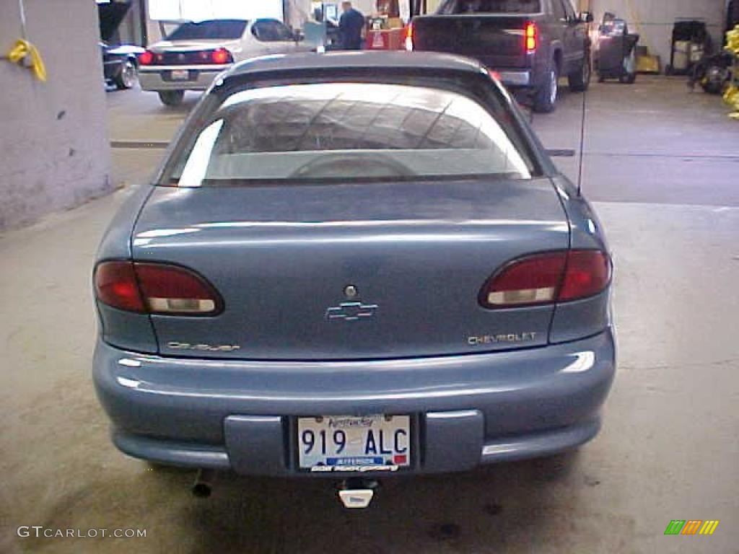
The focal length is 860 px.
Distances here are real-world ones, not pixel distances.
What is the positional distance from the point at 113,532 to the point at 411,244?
1.33m

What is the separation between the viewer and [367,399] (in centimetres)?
222

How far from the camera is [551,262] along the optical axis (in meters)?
2.34

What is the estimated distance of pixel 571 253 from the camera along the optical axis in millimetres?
2357

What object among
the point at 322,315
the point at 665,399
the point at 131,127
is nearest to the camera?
the point at 322,315

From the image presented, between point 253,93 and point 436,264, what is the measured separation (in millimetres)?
1289

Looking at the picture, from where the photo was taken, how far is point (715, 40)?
18.2 m

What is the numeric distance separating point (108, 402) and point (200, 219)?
22.3 inches

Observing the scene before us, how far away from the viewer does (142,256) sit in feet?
7.67

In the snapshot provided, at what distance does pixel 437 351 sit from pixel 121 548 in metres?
1.15

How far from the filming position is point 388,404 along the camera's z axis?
2221mm

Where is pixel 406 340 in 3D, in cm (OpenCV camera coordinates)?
(10, 17, 230)

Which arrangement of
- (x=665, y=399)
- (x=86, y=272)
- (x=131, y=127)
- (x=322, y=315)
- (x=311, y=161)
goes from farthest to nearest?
(x=131, y=127) > (x=86, y=272) > (x=665, y=399) > (x=311, y=161) > (x=322, y=315)

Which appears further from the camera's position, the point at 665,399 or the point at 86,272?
the point at 86,272

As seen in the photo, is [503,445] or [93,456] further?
[93,456]

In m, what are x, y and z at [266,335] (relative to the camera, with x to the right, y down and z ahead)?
(-0.27, 0.16, 2.30)

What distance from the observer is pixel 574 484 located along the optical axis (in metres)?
2.94

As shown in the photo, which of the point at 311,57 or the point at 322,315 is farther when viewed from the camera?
the point at 311,57

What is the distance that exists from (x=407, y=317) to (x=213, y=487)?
1119mm

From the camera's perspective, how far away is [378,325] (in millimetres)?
2281

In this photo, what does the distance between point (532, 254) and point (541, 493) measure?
39.0 inches

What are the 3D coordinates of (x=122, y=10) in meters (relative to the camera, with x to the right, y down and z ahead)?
(-4.89, -5.28, 17.09)

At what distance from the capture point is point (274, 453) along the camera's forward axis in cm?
227
